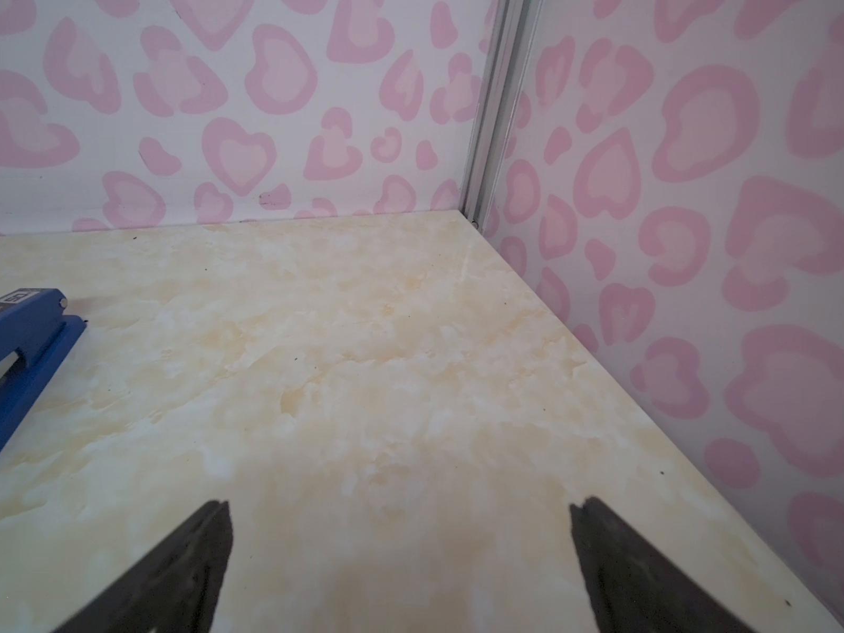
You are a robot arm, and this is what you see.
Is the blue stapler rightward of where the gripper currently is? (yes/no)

No

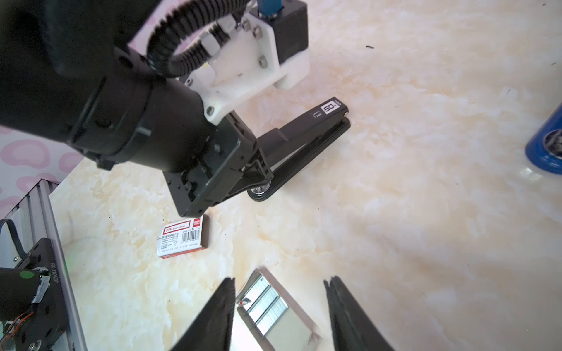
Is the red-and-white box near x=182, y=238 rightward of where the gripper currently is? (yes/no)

No

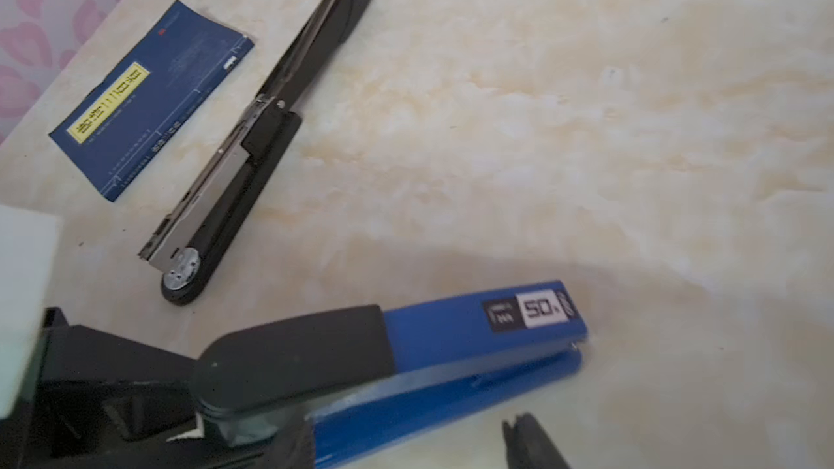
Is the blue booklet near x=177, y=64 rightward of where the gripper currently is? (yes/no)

No

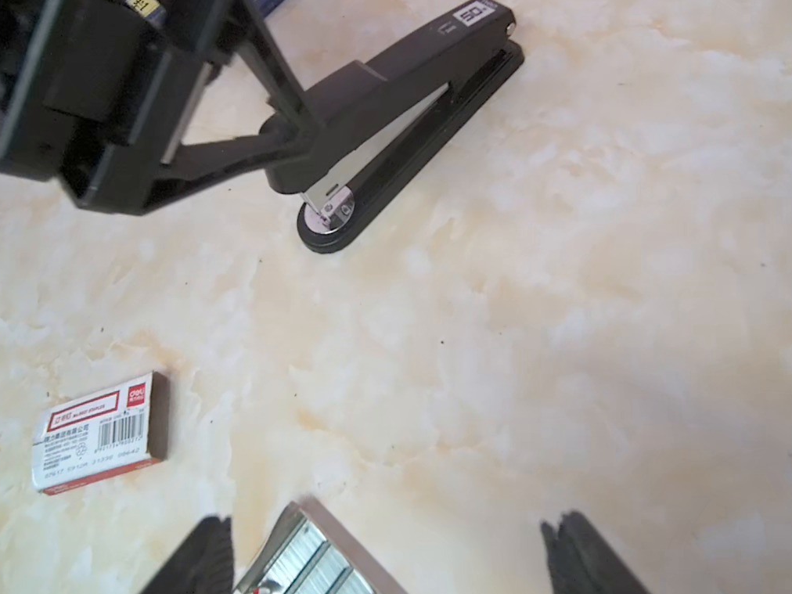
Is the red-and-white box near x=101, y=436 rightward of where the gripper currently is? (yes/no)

No

